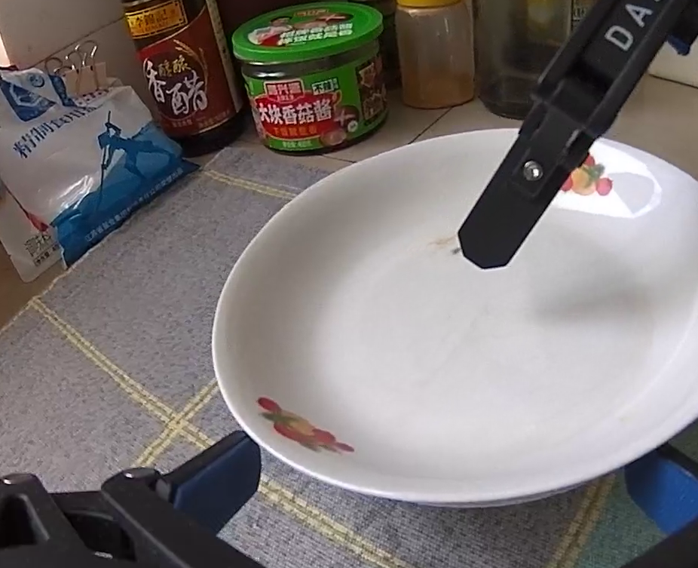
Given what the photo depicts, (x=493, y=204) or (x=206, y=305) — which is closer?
(x=493, y=204)

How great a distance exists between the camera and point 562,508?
0.166m

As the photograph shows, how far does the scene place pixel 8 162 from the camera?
12.49 inches

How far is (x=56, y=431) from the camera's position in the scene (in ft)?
0.779

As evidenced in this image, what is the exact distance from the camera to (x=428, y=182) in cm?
23.1

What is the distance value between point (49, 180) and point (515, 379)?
311mm

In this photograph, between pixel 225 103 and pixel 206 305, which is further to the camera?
pixel 225 103

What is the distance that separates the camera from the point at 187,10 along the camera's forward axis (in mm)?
344

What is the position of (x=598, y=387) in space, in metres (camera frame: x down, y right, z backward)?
(0.031, 0.073, -0.154)

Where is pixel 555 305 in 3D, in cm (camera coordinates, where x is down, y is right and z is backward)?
(0.7, 7.1, -18.4)

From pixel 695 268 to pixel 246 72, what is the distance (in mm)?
301

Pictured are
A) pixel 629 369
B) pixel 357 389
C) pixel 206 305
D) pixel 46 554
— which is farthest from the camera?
pixel 206 305

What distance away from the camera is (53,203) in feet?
1.081

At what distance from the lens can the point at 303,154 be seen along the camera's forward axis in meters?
0.379

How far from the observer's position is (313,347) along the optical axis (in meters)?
0.188

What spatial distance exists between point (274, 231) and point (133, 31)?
9.63 inches

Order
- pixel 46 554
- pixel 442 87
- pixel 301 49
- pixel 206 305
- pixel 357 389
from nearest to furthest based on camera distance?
pixel 46 554
pixel 357 389
pixel 206 305
pixel 301 49
pixel 442 87

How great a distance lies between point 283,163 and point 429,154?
0.162 m

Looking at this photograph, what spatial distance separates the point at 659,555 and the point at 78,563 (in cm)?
8.0

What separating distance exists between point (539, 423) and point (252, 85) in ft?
0.968

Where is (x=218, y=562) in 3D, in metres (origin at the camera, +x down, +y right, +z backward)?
(0.038, -0.020, -0.071)

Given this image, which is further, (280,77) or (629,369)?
(280,77)

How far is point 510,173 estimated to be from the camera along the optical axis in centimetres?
14.9
